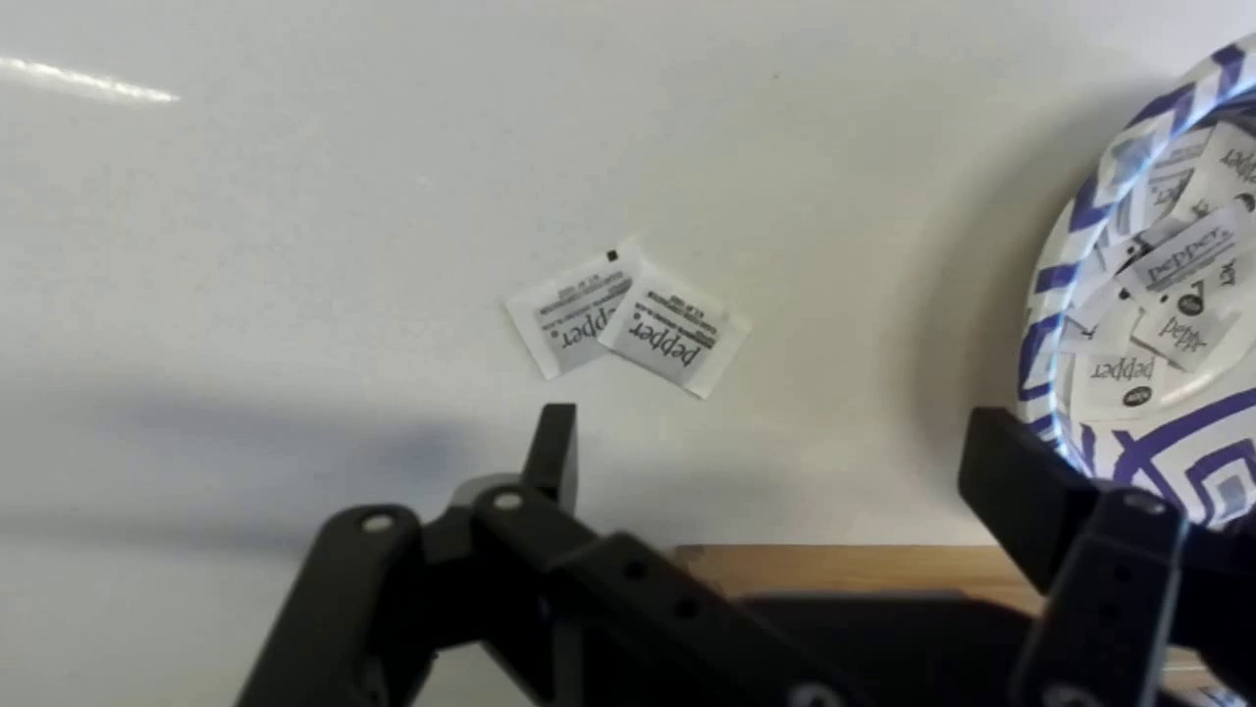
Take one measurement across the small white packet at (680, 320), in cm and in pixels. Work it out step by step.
Physical size ≈ 2.7 cm
Edges: (652, 371), (699, 289)
Size in the image = √((699 - 652)² + (371 - 289)²) = 95 px
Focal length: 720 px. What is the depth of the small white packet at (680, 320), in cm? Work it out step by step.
Distance = focal length × physical size / size in the image = 720 × 2.7 / 95 = 20.5 cm
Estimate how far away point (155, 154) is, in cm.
15.9
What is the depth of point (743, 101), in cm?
18.4
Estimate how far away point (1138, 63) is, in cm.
20.4
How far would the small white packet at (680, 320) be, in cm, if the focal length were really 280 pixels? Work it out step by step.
Distance = focal length × physical size / size in the image = 280 × 2.7 / 95 = 8.0 cm
